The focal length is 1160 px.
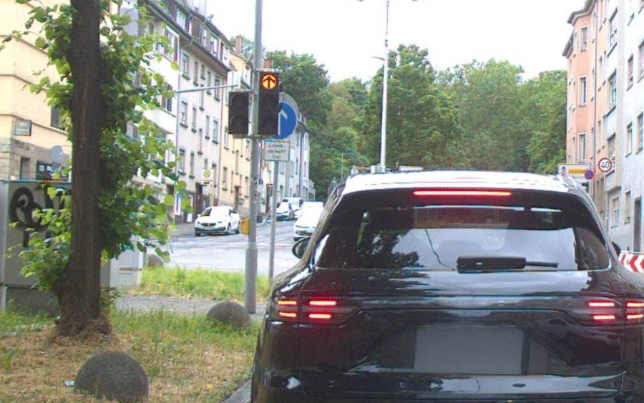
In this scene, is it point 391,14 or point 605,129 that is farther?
point 605,129

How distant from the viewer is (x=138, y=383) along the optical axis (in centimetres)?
801

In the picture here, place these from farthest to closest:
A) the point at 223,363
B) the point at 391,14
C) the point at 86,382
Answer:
the point at 391,14, the point at 223,363, the point at 86,382

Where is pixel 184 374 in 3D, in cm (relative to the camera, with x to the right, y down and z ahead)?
(-108, 130, 940)

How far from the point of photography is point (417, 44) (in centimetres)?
6352

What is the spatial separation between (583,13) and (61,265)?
187ft

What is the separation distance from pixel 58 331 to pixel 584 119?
183ft

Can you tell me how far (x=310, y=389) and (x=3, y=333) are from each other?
19.6ft

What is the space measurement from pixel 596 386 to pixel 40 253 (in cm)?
653

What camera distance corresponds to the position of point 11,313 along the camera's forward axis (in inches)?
454

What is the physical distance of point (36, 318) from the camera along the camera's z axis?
10.8 meters

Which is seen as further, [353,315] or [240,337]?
[240,337]

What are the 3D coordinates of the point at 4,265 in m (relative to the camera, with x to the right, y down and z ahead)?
(-3.38, 0.66, 13.00)

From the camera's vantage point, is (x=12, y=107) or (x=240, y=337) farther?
(x=12, y=107)

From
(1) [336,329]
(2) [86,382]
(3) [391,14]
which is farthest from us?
(3) [391,14]

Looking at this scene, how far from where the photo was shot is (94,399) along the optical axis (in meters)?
7.85

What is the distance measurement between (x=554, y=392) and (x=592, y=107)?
192 ft

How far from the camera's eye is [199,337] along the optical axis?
1112 cm

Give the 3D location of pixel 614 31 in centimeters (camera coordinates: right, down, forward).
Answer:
(1339, -747, 5190)

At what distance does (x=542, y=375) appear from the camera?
4.73m

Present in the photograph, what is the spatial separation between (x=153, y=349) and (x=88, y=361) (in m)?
0.79

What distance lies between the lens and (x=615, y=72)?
51161 mm

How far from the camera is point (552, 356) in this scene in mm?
4684
